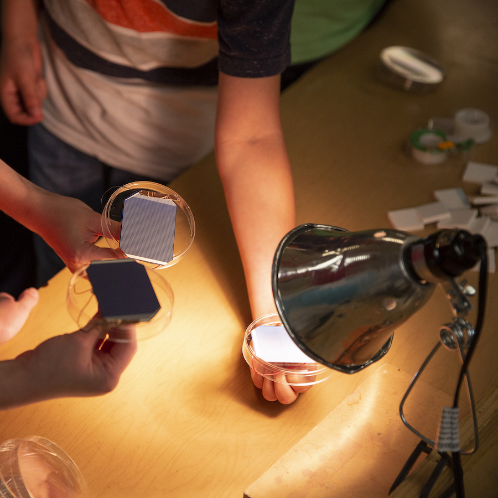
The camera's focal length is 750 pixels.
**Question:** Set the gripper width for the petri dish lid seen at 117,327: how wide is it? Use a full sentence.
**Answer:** Side to side, the width of the petri dish lid seen at 117,327 is about 9.3 centimetres.

